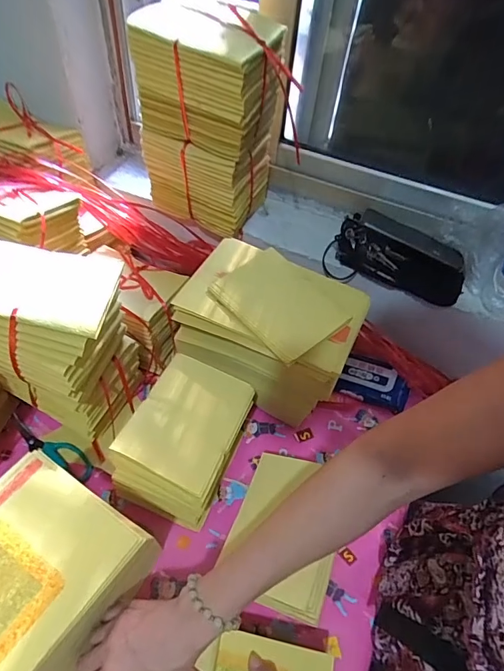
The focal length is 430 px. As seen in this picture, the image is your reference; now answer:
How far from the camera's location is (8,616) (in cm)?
35.6

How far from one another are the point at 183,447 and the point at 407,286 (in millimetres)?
410

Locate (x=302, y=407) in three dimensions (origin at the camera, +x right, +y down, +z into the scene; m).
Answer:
(0.073, 0.105, 0.626)

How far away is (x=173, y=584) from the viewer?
520 millimetres

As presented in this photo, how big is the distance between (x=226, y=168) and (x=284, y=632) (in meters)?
0.624

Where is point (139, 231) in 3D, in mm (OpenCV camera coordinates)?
(-191, -173, 745)

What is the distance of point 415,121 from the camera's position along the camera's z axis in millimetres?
978

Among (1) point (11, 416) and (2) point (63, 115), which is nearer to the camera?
(1) point (11, 416)

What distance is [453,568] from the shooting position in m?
0.404

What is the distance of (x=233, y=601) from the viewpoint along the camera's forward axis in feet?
1.183

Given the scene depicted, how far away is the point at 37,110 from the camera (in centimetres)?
80.0

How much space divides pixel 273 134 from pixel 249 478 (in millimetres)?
532

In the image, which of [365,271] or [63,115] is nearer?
[365,271]

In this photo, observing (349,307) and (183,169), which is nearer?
(349,307)

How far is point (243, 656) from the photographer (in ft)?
1.393

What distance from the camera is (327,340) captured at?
56.8 cm

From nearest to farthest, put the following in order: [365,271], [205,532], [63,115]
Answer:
[205,532] → [365,271] → [63,115]

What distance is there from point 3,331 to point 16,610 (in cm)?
27.1

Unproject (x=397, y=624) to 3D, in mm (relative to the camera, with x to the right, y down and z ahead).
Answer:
(146, 290, 418)

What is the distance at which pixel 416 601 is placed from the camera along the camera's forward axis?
16.21 inches

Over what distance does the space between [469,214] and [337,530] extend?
1.703 ft

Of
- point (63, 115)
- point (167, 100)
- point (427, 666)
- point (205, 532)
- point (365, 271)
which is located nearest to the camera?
point (427, 666)

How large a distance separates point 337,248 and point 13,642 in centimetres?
64.5
